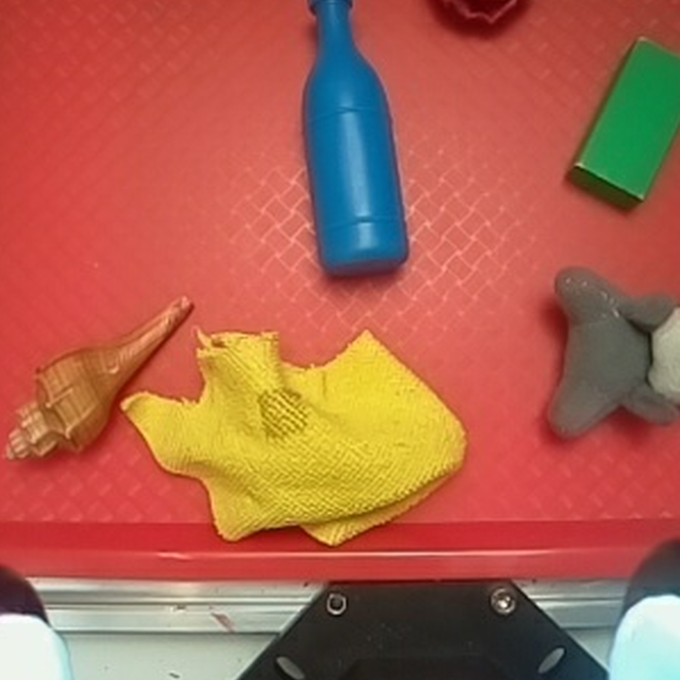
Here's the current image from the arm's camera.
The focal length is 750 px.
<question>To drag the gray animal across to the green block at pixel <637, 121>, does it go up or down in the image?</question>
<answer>up</answer>
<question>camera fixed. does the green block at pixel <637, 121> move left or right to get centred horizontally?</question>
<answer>left</answer>
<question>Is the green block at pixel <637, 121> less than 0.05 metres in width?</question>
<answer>yes</answer>
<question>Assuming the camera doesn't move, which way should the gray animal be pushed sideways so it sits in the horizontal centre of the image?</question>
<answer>left</answer>
